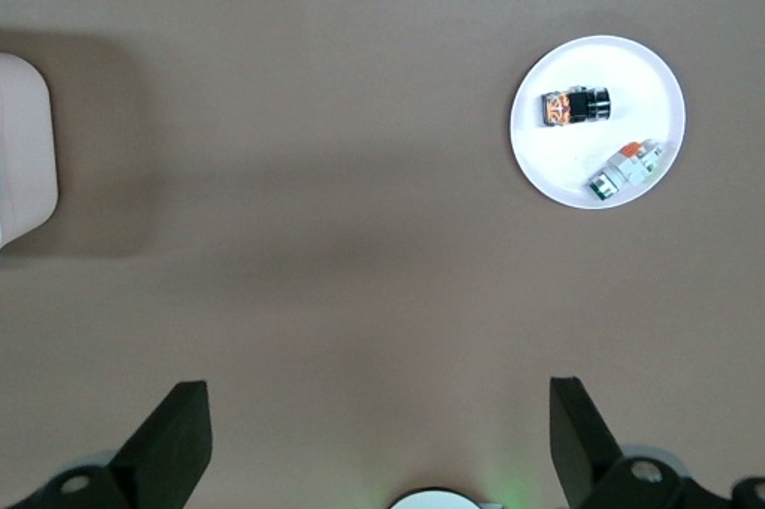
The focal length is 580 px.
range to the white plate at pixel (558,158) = 63 centimetres.
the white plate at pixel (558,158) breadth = 19 centimetres.
